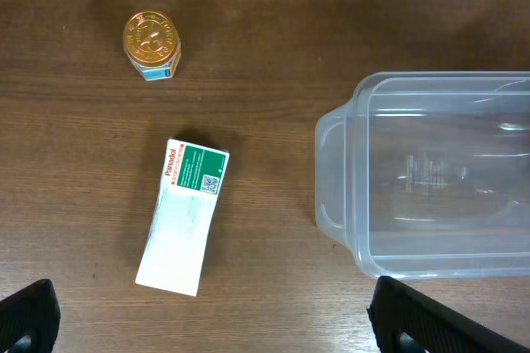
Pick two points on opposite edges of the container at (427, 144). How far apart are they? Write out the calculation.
Real size ~ 13.4 cm
Edges: (426, 72), (426, 277)
Size in the image = 277 - 72 = 205 px
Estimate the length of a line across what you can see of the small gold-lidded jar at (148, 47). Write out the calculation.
Real size ~ 3.9 cm
Edges: (129, 57), (177, 34)
Size in the image = sqrt((177 - 129)**2 + (57 - 34)**2) = 53 px
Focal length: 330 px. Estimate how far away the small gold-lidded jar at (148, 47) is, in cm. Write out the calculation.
Distance = focal length * real size / size in the image = 330 * 3.9 / 53 = 24.3 cm
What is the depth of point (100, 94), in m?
0.285
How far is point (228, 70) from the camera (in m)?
0.294
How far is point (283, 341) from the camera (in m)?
0.302
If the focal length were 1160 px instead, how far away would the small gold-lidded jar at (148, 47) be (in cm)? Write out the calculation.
Distance = focal length * real size / size in the image = 1160 * 3.9 / 53 = 85.4 cm
